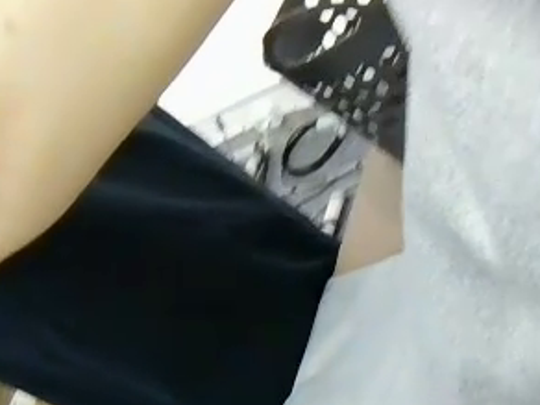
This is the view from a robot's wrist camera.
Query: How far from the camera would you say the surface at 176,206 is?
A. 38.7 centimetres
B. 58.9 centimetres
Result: B.
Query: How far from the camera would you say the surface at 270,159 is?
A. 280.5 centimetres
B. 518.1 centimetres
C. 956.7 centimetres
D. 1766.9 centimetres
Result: A.
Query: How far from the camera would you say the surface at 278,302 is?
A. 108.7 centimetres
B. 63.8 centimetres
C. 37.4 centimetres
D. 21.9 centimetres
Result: B.
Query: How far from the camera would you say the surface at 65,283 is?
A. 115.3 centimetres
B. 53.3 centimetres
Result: B.
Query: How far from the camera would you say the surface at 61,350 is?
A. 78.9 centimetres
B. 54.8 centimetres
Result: B.
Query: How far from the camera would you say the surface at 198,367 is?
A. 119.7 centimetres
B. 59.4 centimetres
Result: B.
